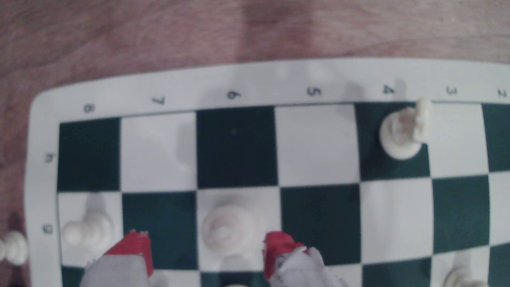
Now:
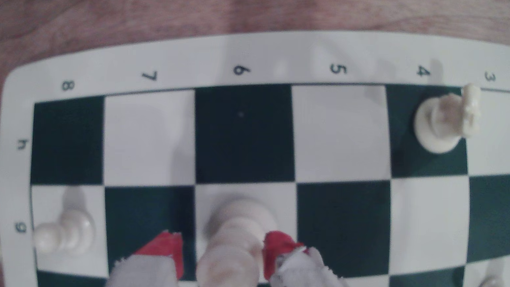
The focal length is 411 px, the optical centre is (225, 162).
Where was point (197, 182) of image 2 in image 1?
[198, 187]
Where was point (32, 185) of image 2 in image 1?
[58, 192]
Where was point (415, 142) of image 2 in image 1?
[381, 150]
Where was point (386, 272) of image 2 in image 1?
[358, 261]
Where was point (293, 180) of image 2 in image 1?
[277, 184]
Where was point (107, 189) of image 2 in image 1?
[124, 194]
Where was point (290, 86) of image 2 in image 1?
[274, 107]
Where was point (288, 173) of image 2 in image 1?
[272, 179]
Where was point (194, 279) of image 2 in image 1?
[196, 268]
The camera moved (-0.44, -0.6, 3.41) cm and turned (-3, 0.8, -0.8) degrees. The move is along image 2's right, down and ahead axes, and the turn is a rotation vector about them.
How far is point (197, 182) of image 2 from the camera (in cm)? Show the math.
Match in image 1: (198, 187)
Lens distortion: small
Without the rotation = (198, 187) rotated by (3, -0.8, 0.8) degrees = (192, 165)
Disparity in y = 165 − 182 = -17 px
Pixels from centre = 165 − 162 = 3 px
Depth = (focal length × move down − pixels from centre × move ahead) / disparity = (411 × (-0.6) − 3 × 3.41) / (-17) = (-246.6 − 10.23) / (-17) = -256.83 / (-17) = 15.1 cm
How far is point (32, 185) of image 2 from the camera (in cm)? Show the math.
Match in image 1: (58, 192)
Lens distortion: too large to triangulate
Estimated depth ≈ 16.2 cm
